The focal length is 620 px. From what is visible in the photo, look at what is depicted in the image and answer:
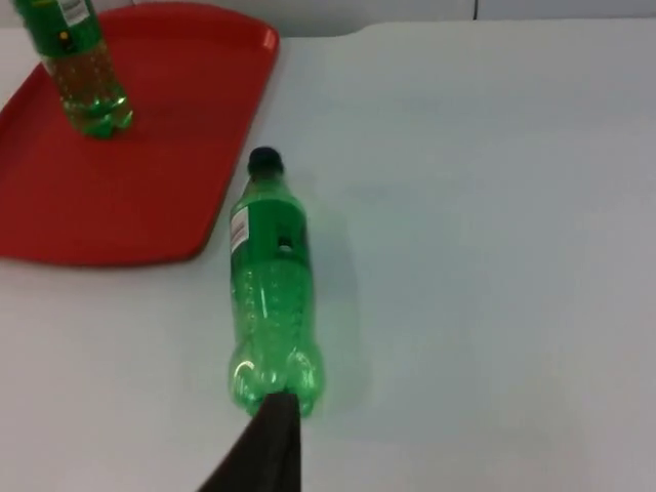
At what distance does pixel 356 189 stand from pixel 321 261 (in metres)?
0.087

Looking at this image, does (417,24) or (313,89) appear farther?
(417,24)

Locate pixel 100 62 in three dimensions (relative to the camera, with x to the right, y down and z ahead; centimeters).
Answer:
(-20.2, -18.1, 56.4)

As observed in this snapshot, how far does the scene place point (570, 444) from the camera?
388 mm

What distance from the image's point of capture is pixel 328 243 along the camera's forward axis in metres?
0.508

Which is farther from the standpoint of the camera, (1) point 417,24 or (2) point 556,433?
(1) point 417,24

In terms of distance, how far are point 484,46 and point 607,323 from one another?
1.183ft

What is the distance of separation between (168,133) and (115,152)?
53mm

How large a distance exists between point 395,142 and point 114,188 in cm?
25.9

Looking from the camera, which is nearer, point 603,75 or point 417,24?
point 603,75

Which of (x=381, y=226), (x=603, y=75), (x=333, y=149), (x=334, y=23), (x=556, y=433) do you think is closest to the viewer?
(x=556, y=433)

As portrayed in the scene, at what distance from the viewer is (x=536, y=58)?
2.145 ft

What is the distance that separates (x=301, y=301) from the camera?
422mm

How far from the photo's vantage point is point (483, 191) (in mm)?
534

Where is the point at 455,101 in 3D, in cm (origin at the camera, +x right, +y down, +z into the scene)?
(12.6, -15.9, 61.6)

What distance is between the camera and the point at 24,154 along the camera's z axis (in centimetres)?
60.2

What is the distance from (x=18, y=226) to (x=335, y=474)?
0.350 meters

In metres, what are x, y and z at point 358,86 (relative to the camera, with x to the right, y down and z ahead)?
(0.032, -0.182, 0.644)

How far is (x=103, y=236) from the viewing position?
1.726 feet

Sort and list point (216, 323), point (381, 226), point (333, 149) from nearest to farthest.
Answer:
1. point (216, 323)
2. point (381, 226)
3. point (333, 149)

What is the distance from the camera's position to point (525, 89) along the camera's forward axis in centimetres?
62.0

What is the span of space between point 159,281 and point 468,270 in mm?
242

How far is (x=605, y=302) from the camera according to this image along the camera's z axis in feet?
1.486
